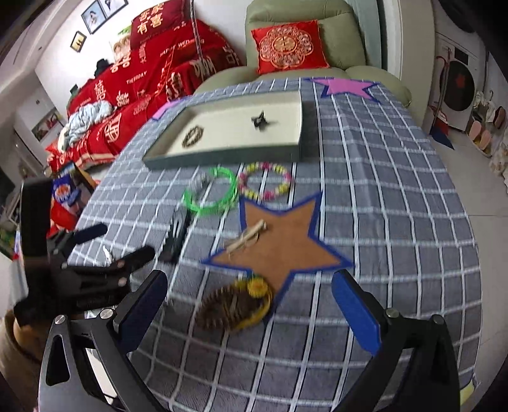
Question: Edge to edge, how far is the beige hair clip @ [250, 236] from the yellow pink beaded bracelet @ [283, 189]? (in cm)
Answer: 3.8

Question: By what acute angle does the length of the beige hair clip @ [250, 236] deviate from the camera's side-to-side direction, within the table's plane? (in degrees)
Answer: 34

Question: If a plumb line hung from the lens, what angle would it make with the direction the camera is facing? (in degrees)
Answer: 38

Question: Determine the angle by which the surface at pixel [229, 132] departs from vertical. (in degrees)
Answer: 89

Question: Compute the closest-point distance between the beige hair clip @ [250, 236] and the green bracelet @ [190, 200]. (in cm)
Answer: 4.6

